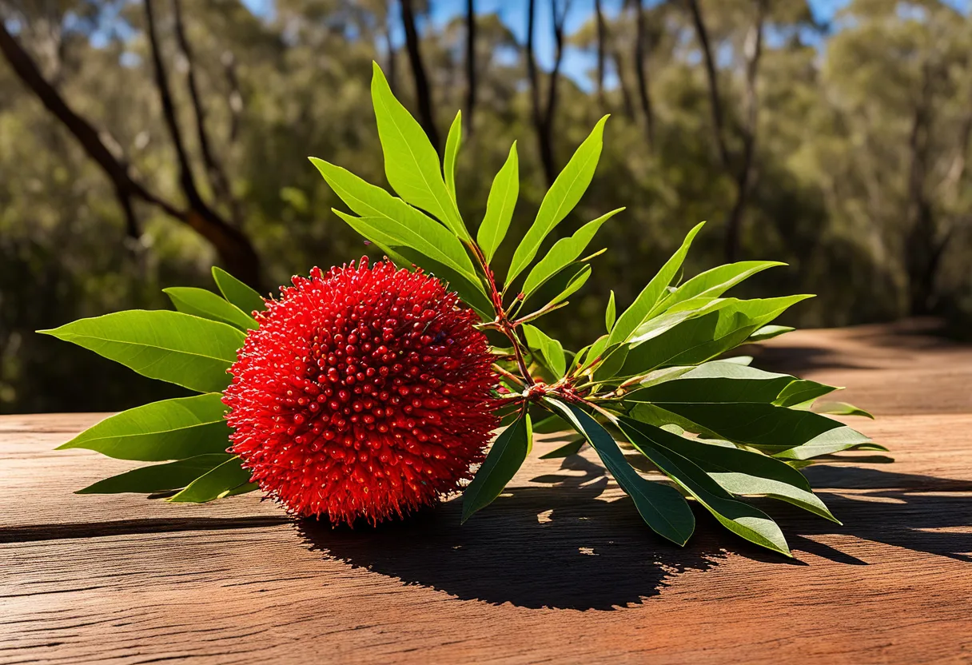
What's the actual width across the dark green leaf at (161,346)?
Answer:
25 millimetres
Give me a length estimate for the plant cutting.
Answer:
295 millimetres
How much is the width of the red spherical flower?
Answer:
93 millimetres
